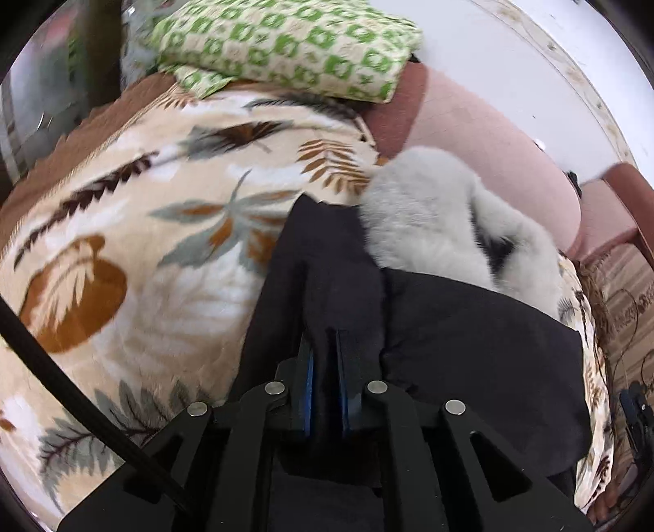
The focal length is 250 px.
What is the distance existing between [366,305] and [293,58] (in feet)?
1.28

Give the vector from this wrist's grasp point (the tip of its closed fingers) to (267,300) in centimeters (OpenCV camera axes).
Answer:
(-3.7, -1.7, 2.9)

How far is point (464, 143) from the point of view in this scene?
0.41 metres

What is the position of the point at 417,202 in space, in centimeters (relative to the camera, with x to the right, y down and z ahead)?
(9.1, -7.1, 23.2)

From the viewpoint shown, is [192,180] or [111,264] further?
[192,180]

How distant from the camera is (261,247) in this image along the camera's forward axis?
0.729ft

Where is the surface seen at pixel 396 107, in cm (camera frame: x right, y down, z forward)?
(13.8, -32.3, 40.1)

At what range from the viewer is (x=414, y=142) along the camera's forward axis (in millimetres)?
430

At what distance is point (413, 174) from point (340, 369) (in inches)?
8.90

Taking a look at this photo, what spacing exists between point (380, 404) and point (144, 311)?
0.17 metres

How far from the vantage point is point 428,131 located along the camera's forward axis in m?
0.41

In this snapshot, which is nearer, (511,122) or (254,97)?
(254,97)

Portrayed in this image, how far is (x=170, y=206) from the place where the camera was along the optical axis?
0.677ft

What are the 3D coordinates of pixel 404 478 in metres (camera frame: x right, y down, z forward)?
(0.017, 0.046, 0.040)

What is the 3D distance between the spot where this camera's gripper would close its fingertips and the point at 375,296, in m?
0.06

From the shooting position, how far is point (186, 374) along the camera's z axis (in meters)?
0.14

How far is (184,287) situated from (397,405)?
17.1 centimetres

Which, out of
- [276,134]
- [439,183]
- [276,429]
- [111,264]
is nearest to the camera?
[276,429]

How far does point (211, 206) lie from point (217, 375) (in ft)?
0.53

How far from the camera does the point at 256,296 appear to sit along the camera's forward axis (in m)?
0.19

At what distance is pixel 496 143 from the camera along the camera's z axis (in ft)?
1.32

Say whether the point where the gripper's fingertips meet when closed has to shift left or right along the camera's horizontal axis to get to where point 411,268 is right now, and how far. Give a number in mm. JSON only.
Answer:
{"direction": "right", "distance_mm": 72}

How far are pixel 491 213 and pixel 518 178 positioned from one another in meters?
0.29

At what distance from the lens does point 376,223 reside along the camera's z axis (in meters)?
0.23

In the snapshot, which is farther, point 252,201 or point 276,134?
point 276,134

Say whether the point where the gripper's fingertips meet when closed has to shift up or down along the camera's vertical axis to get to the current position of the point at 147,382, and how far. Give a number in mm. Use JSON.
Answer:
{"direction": "down", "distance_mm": 38}

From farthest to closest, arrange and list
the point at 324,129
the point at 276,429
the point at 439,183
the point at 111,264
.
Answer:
the point at 324,129 → the point at 439,183 → the point at 111,264 → the point at 276,429
